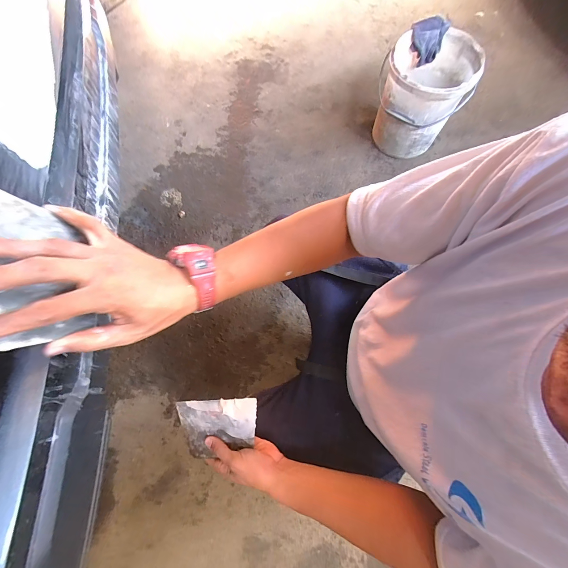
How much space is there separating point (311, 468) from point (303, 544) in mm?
498

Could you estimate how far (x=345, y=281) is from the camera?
1.912 ft

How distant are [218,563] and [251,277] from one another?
86.1cm

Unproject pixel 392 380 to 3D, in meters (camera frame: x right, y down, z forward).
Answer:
(0.154, 0.138, 0.383)

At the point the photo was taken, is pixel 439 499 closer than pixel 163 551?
Yes

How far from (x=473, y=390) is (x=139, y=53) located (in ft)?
6.186

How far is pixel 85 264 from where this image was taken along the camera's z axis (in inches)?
9.26

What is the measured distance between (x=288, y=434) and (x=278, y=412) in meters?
0.041

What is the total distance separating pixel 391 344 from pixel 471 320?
15.5cm

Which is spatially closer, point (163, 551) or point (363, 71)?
point (163, 551)

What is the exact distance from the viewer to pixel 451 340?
271 mm

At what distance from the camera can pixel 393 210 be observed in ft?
0.963

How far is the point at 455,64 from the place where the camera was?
0.951m

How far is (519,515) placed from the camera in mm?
200

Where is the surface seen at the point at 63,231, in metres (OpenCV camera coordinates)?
(-0.226, -0.053, 0.272)

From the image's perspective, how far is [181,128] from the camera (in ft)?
3.968

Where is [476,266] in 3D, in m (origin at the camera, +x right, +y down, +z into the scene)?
(0.176, -0.016, 0.246)

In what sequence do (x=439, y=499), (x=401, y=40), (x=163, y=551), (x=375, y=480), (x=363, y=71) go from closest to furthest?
(x=439, y=499)
(x=375, y=480)
(x=163, y=551)
(x=401, y=40)
(x=363, y=71)

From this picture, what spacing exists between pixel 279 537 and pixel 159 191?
1.247m

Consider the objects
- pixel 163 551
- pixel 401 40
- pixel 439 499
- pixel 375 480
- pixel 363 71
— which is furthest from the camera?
pixel 363 71

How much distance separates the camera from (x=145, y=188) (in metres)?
1.121

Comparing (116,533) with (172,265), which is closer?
(172,265)

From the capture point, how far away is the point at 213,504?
75.7cm
